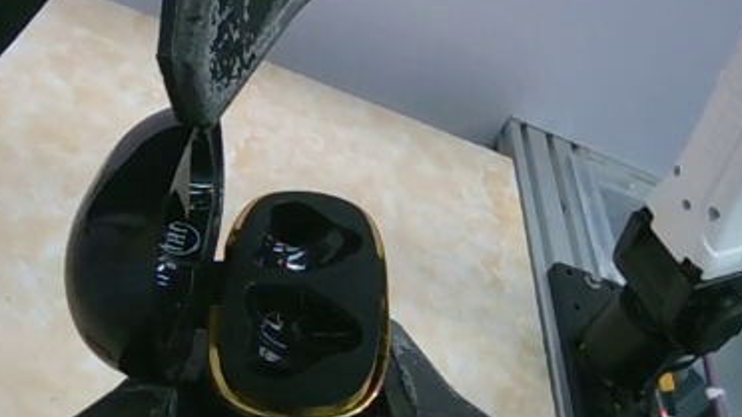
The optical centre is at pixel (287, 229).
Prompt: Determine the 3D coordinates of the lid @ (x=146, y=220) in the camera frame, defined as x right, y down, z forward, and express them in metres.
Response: [-0.017, -0.001, 0.106]

